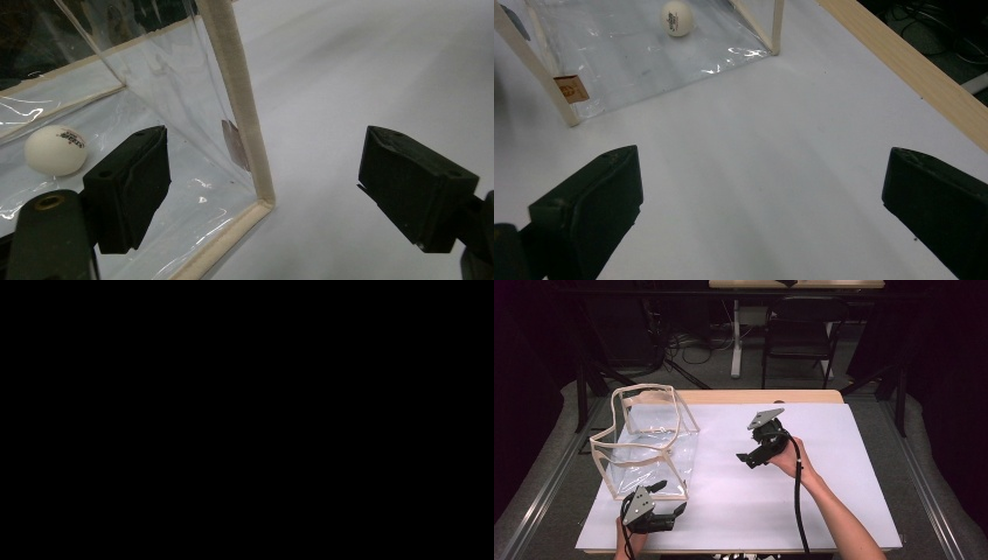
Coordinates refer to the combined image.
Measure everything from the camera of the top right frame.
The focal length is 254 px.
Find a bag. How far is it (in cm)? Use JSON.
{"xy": [628, 53], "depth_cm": 30.2}
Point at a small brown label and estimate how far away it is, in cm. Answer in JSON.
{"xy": [569, 89], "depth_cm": 21.6}
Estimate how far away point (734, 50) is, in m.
0.317
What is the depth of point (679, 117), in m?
0.262
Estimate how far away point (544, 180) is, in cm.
21.9
